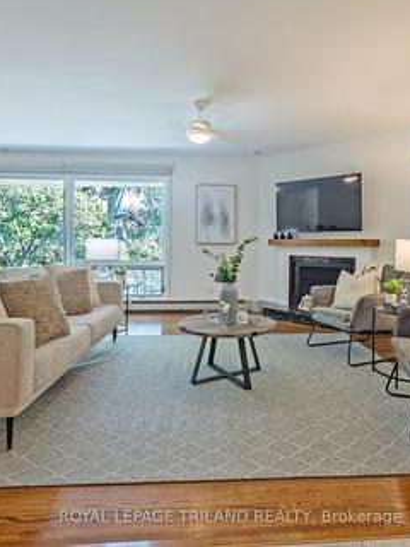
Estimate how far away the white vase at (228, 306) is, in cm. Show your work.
Opposite edges: (229, 282), (227, 324)
Real span ≈ 31.8 cm
Span in the image = sqrt((229 - 227)^2 + (324 - 282)^2) = 42 px
Focal length ≈ 430 px
Depth = focal length * real span / span in the image = 430 * 31.8 / 42 = 325.6 cm
